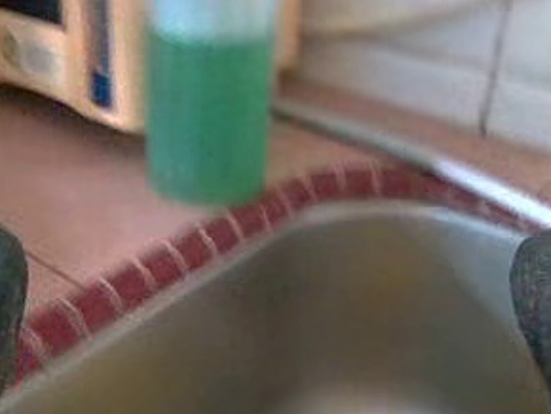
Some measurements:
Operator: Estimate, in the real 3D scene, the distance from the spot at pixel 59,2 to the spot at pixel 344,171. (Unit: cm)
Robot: Around 17.2 centimeters, point to point.
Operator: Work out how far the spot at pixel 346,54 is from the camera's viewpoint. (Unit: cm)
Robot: Depth: 49.8 centimeters.
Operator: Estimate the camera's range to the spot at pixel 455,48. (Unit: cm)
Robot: It's about 45.8 centimeters away.
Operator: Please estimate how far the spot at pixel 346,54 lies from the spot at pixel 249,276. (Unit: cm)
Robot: Approximately 19.6 centimeters.
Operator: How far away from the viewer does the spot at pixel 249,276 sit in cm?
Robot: Maybe 36.6 centimeters.
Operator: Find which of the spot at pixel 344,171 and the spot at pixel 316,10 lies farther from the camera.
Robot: The farther one is the spot at pixel 316,10.
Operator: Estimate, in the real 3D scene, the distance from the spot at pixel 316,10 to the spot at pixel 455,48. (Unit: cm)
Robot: 9.5 centimeters
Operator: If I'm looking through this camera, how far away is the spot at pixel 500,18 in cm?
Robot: Around 43.7 centimeters.
